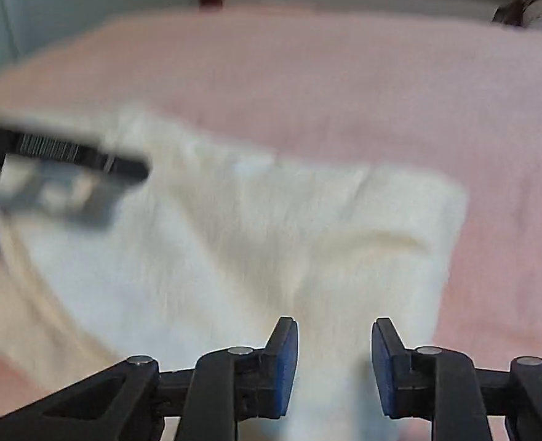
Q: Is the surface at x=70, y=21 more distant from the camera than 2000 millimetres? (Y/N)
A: N
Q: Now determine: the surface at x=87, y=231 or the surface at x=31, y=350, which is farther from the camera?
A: the surface at x=87, y=231
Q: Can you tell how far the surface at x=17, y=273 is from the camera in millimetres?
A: 267 millimetres
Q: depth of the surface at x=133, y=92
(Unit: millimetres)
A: 517 millimetres
